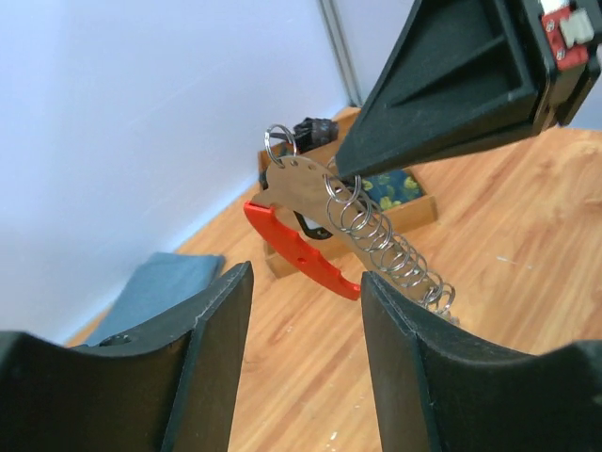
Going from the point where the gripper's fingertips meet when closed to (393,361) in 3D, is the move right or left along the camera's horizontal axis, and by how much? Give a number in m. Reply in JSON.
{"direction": "right", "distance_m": 0.022}

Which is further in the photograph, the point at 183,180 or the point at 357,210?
the point at 183,180

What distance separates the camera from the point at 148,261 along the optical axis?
2.307 ft

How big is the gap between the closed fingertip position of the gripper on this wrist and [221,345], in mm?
57

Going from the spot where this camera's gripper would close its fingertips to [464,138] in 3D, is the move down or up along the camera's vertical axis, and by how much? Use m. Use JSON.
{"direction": "up", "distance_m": 0.055}

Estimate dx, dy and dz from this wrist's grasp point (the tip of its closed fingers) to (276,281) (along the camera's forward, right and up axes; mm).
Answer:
(424, -47, -62)

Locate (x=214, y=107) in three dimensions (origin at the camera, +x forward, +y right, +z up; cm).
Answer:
(73.2, -18.4, 24.2)

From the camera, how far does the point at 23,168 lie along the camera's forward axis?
0.563m

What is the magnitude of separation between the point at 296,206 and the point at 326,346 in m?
0.306

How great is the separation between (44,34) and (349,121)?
535 mm

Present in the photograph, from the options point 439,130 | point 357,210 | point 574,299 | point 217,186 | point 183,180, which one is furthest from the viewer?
point 217,186

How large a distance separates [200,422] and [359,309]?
414mm

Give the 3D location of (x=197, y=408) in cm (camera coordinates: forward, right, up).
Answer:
(7.9, -2.4, -3.9)

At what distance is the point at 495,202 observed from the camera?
0.525 meters

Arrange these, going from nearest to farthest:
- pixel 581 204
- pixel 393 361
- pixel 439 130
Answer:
pixel 393 361 < pixel 439 130 < pixel 581 204

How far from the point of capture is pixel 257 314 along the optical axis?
535mm

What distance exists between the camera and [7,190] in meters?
0.558

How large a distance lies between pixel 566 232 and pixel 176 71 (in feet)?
2.187

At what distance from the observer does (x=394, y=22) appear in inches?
29.14

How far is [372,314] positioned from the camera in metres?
0.120

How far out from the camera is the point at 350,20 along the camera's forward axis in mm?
808

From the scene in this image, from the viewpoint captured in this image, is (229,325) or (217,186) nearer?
(229,325)

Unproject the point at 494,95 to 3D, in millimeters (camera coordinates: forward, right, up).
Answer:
(135, 69, 49)

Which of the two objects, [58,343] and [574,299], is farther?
[58,343]

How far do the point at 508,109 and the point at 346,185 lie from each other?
0.074 metres

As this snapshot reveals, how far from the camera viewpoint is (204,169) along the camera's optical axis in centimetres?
75.5

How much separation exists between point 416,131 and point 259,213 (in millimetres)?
114
